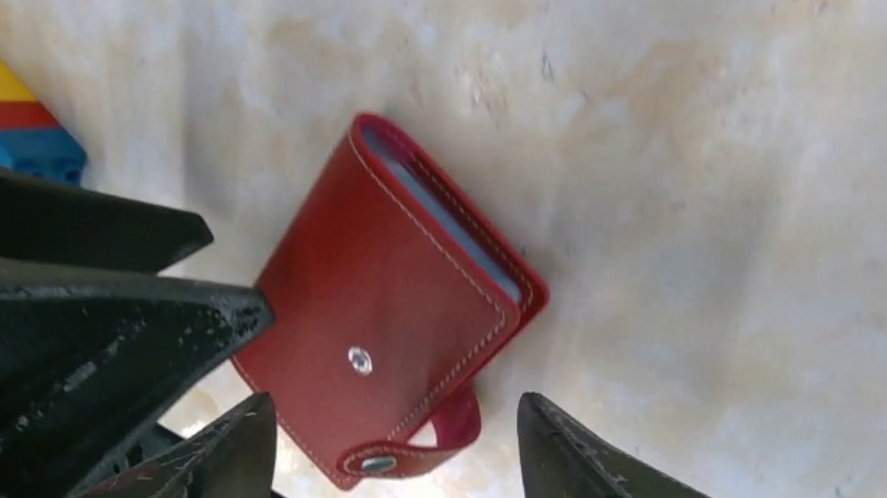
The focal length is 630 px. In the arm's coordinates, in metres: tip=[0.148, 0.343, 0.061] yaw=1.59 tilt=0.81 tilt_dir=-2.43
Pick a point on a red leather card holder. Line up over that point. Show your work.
Red leather card holder: at (402, 291)
Spot straight below the gripper: (446, 374)
Offset right in the picture ≈ -0.014 m
Offset up in the picture ≈ 0.021 m
Picture right, in the arm's axes = (cos(yaw), sin(yaw)) = (cos(1.59), sin(1.59)) = (-0.019, 1.000)
Picture up, in the arm's axes = (-sin(yaw), cos(yaw)) = (-1.000, -0.019)
Move = offset right × picture right + offset up × picture up = -0.014 × (-0.019, 1.000) + 0.021 × (-1.000, -0.019) = (-0.021, -0.014) m
Target = tip + move = (0.148, 0.343) + (-0.021, -0.014) = (0.127, 0.329) m
Distance to move = √((-0.021)² + (-0.014)²) = 0.025 m
Lined up before moving (within 0.02 m)? 0.025 ≥ 0.02, so no
